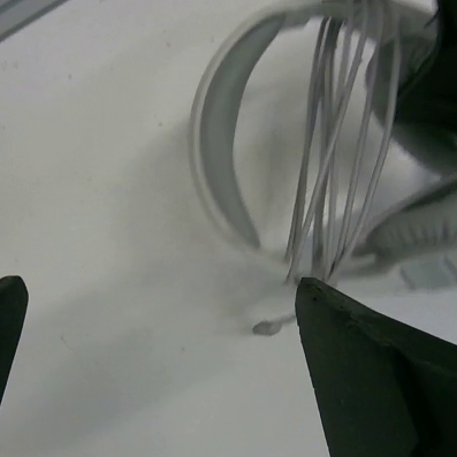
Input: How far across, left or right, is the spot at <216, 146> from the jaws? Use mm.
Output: 31 millimeters right
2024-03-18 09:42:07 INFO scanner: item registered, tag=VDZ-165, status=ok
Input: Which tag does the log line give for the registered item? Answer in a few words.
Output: VDZ-165
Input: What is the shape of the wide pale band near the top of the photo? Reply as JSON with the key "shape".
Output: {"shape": "curved"}
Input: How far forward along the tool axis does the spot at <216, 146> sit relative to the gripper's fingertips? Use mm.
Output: approx. 134 millimeters
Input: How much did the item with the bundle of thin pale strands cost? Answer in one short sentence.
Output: I can't tell its price from the photo.
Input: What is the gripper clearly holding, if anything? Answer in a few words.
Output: Nothing is clearly held.
